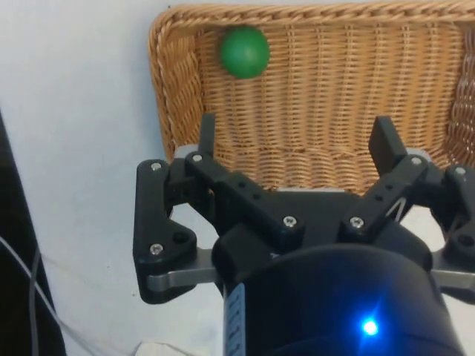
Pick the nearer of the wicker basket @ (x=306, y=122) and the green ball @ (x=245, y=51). the green ball
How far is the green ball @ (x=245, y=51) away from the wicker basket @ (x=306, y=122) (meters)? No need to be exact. 0.11 m
